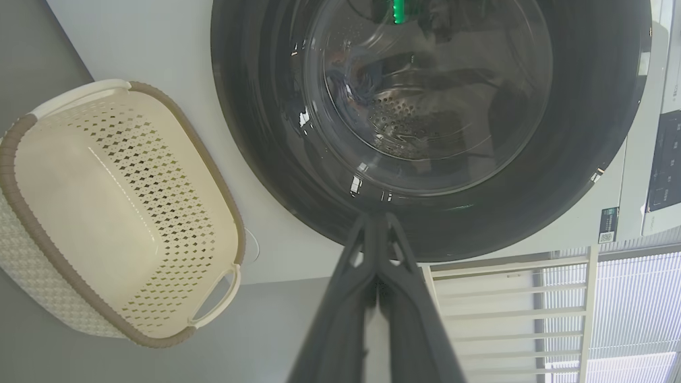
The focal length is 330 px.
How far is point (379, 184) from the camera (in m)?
0.458
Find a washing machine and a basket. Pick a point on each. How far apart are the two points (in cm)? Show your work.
Washing machine: pixel (414, 73), depth ≈ 40.5 cm
Basket: pixel (96, 208), depth ≈ 42.5 cm
Offset in the image plane ≈ 46.1 cm
Depth offset = 42.5 - 40.5 = 2.0 cm
Straight-line distance = √(offset in the image plane² + depth offset²) = √(46.1² + 2.0²) = 46.1 cm
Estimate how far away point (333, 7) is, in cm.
36.9
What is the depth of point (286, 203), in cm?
42.4
